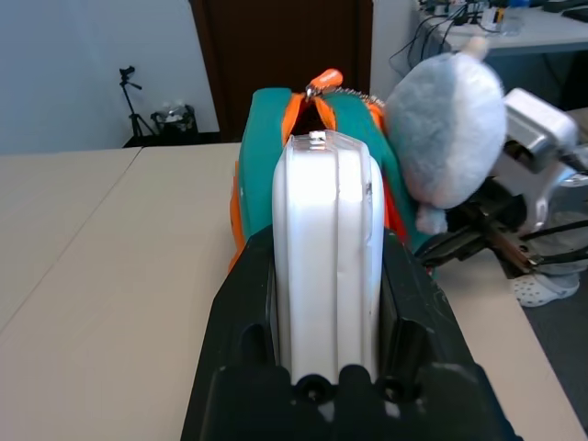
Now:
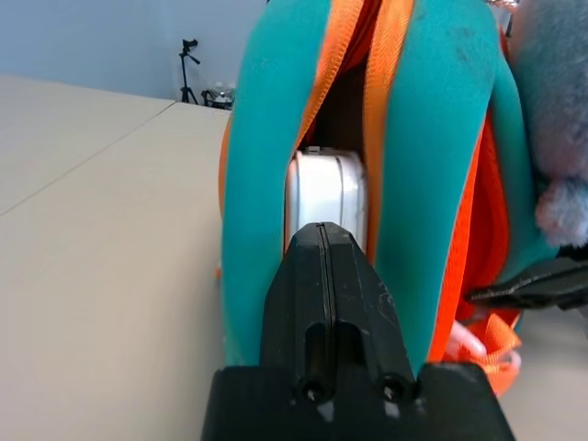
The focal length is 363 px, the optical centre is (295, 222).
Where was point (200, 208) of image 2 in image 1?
[198, 241]
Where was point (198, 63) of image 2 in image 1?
[140, 89]
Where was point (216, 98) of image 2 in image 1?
[166, 119]
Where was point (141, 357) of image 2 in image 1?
[192, 368]
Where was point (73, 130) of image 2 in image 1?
[63, 196]
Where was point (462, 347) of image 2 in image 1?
hidden
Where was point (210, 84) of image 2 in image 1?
[158, 106]
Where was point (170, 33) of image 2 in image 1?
[105, 65]
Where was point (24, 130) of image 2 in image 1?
[20, 208]
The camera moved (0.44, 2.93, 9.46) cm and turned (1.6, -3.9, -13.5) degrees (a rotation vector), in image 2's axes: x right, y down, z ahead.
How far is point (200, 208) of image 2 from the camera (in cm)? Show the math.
Same point in image 1: (198, 241)
Lens distortion: small
With the camera's turn undone = (198, 241) rotated by (-1.6, 3.9, 13.5) degrees = (221, 231)
Disparity in y = 231 − 208 = 23 px
Pixels from centre = 231 − 222 = 9 px
Depth = (focal length × move down − pixels from centre × move ahead) / disparity = (363 × 2.93 − 9 × 9.46) / 23 = (1063.59 − 85.14) / 23 = 978.45 / 23 = 42.5 cm
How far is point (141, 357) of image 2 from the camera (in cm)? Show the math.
Same point in image 1: (192, 368)
Lens distortion: small
With the camera's turn undone = (192, 368) rotated by (-1.6, 3.9, 13.5) degrees = (185, 352)
Disparity in x = 185 − 141 = 44 px
Pixels from centre = 185 − 295 = -110 px
Depth = (focal length × move right − pixels from centre × move ahead) / disparity = (363 × 0.44 − (-110) × 9.46) / 44 = (159.72 − (-1040.6)) / 44 = 1200.32 / 44 = 27.3 cm
